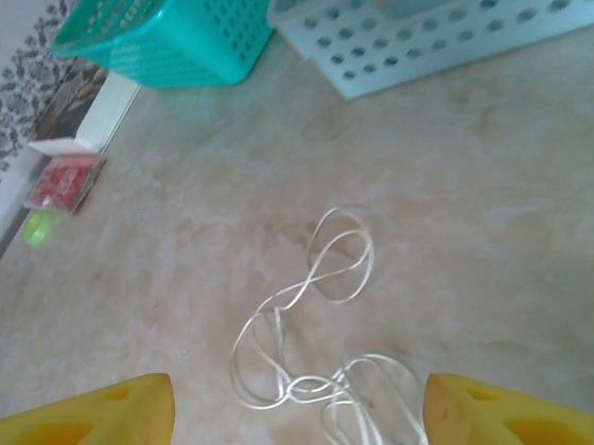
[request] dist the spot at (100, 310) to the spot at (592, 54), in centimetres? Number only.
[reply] 39.0
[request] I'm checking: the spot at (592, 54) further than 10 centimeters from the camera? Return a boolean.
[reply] true
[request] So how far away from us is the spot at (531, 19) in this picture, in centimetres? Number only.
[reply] 21.7
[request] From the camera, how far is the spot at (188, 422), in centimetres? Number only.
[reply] 25.0
